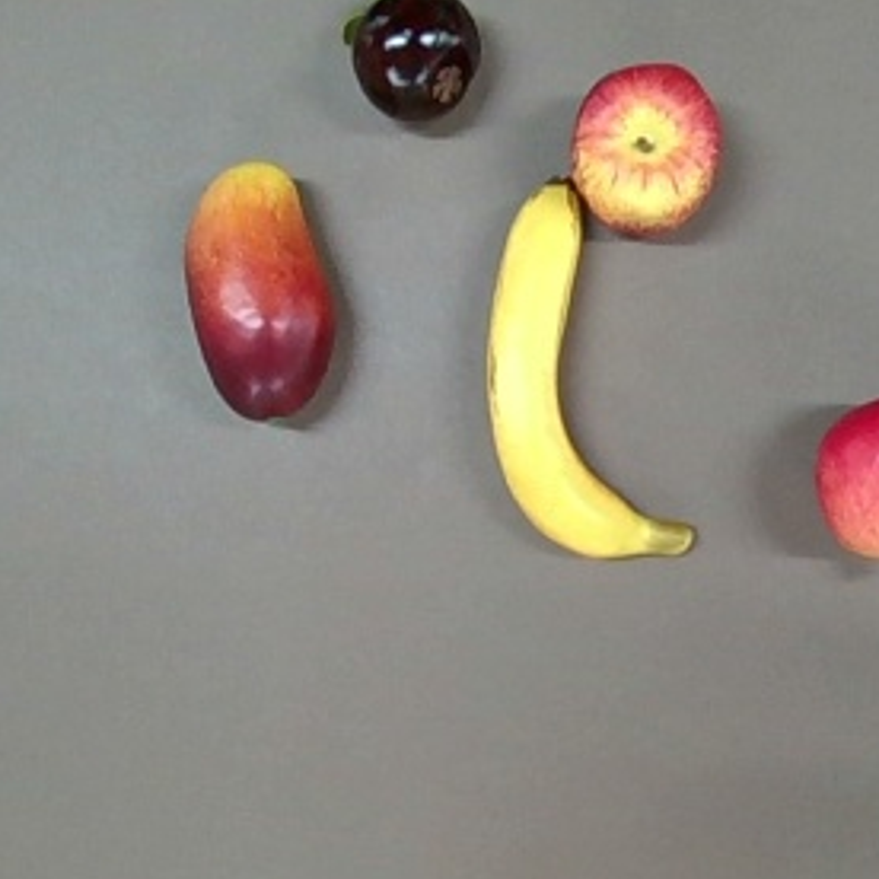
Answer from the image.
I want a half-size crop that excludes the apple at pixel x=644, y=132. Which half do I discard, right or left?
Right.
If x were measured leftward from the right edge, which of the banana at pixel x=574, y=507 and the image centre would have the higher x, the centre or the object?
The centre.
